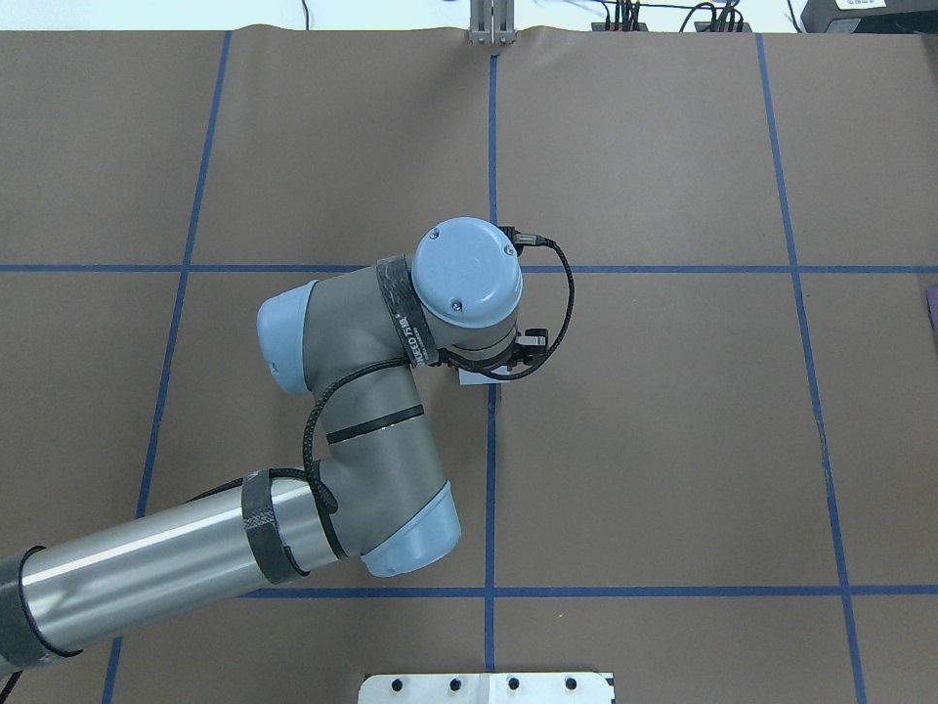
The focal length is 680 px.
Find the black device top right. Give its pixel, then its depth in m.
(820, 17), 1.154 m
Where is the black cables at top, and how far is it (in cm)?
(619, 17), 113.5 cm
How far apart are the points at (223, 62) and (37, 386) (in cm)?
53.0
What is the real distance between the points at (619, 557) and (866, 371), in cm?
39.2
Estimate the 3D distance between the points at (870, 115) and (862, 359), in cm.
38.3
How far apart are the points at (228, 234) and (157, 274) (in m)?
0.10
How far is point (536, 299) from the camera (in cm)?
88.6
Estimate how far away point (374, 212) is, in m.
0.93
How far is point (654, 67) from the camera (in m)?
1.03
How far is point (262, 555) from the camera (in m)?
0.47
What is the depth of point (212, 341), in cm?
85.8
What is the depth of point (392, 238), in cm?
91.5
